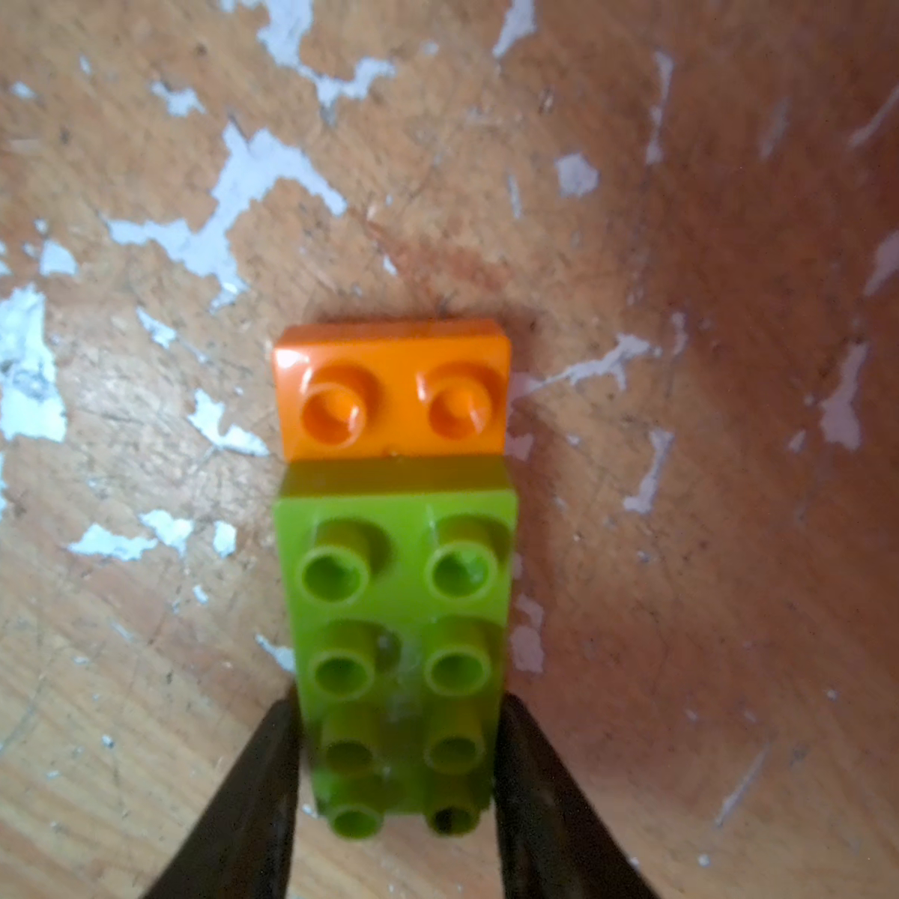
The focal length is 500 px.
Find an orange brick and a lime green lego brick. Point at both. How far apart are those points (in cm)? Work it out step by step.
Orange brick: at (392, 388), depth ≈ 7.2 cm
Lime green lego brick: at (399, 647), depth ≈ 7.8 cm
Offset in the image plane ≈ 3.7 cm
Depth offset = 7.8 − 7.2 = 0.6 cm
Distance = √(offset in the image plane² + depth offset²) = √(3.7² + 0.6²) = 3.7 cm
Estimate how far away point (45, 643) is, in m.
0.094
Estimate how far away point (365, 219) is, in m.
0.077
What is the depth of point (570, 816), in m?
0.066
